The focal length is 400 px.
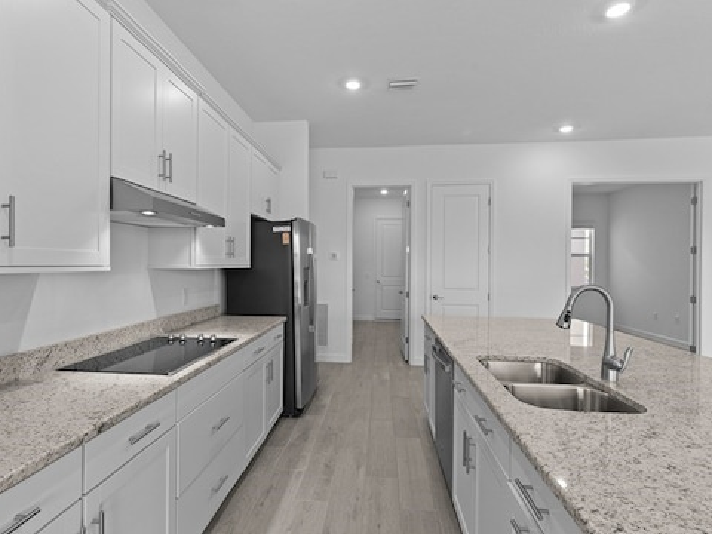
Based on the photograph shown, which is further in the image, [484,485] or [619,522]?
[484,485]

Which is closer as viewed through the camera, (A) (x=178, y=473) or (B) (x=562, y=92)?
(A) (x=178, y=473)

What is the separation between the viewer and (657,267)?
6.76 m

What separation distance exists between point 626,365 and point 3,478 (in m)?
2.01

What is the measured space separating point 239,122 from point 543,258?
3904mm

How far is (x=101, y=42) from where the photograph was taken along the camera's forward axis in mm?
1554

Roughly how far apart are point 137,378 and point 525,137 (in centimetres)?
480

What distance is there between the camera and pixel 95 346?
1.94 metres

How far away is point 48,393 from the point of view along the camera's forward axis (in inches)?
53.3

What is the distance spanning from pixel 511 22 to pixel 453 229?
9.19 ft

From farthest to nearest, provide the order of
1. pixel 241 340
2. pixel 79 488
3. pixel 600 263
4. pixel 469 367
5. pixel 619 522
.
pixel 600 263 → pixel 241 340 → pixel 469 367 → pixel 79 488 → pixel 619 522

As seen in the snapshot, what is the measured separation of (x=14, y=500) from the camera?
33.5 inches

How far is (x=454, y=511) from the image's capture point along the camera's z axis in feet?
7.03

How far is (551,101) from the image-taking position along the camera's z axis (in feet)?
12.5

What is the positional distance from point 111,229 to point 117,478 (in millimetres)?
1368

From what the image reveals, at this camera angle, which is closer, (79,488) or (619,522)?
(619,522)

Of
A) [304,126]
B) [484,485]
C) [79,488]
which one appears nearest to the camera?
[79,488]

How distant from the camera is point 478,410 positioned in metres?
1.54

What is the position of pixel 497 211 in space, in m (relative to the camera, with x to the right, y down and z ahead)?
(1.76, -0.70, 5.09)

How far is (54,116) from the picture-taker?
131cm

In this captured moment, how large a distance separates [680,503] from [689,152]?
5687 millimetres

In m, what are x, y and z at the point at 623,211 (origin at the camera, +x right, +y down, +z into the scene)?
(4.98, -1.04, 7.72)

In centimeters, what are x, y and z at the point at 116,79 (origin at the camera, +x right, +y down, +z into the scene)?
(-101, -79, 164)
